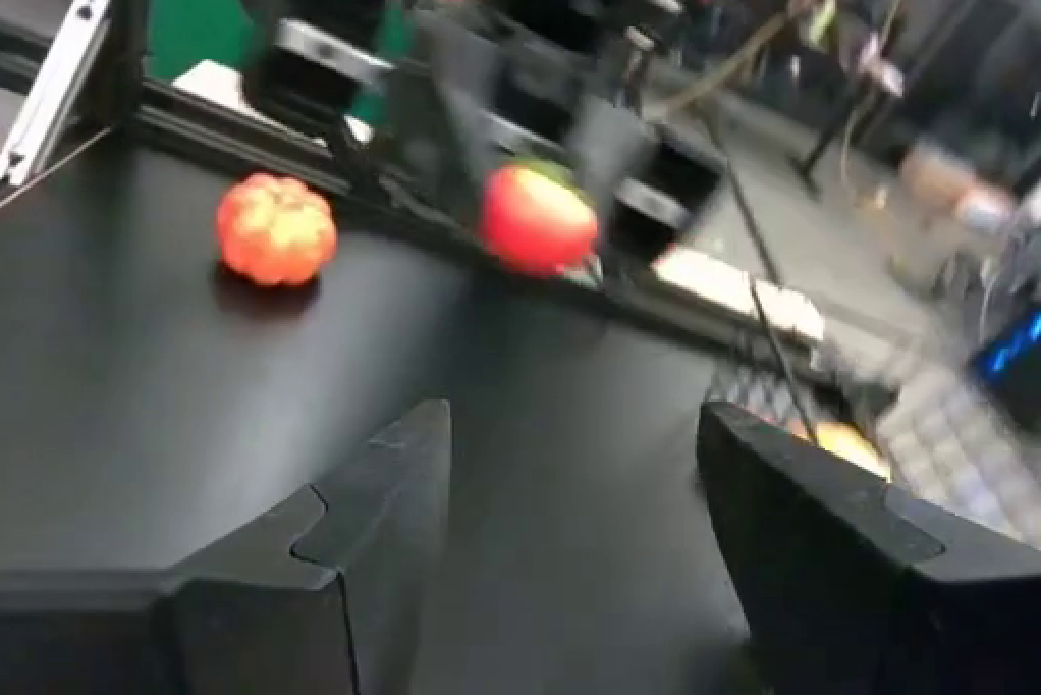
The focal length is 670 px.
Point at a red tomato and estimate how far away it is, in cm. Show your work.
Pixel: (276, 227)
Edge pixels: (218, 229), (335, 229)
Apparent size = 335 − 218 = 117 px
Real size ≈ 7.6 cm
Distance from the camera = focal length × real size / apparent size = 670 × 7.6 / 117 = 43.5 cm
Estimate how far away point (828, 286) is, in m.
3.093
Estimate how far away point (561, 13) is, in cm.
25.3
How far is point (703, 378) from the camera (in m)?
0.627
